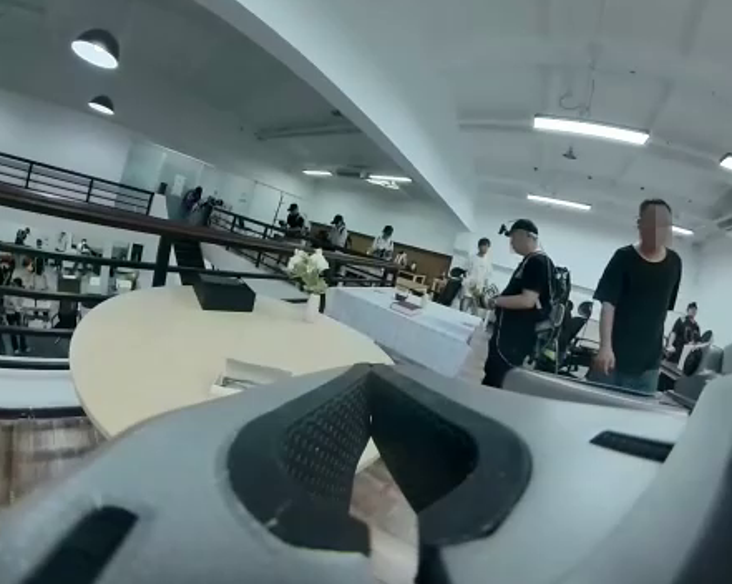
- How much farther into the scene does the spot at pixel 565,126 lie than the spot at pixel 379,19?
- 1.3 feet
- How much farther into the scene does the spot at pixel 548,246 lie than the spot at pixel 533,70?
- 9.7 feet
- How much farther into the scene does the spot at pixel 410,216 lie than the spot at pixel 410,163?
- 10.6 feet
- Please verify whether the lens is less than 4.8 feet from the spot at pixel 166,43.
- no
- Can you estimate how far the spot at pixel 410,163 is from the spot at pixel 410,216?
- 10.8 feet
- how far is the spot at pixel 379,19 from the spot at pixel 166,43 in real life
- 12.0 feet
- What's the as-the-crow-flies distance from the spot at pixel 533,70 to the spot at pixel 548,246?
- 12.9 feet
